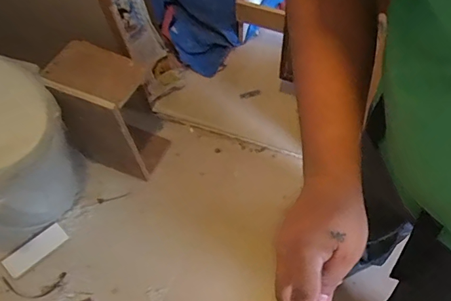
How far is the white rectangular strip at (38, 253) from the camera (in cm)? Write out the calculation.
Edges: (6, 272), (63, 229)
Physical size: about 21.2 cm
Apparent size = sqrt((63 - 6)^2 + (272 - 229)^2) = 71 px
Focal length: about 410 px
Distance from the camera = focal length * physical size / apparent size = 410 * 21.2 / 71 = 122.4 cm
